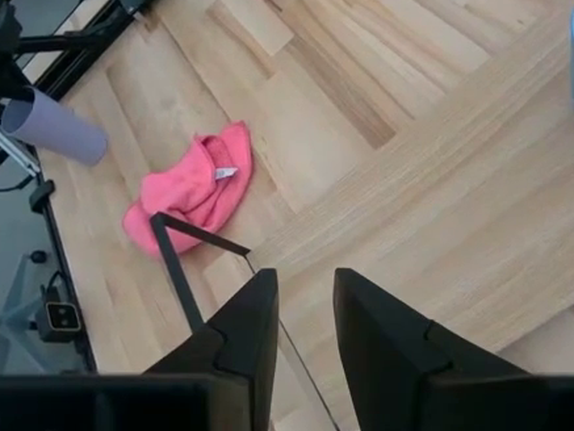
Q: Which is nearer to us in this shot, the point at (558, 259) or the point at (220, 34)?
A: Closer: the point at (558, 259)
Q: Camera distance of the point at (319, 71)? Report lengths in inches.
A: Roughly 20.4 inches.
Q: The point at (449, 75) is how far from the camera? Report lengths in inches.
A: 17.3 inches, roughly.
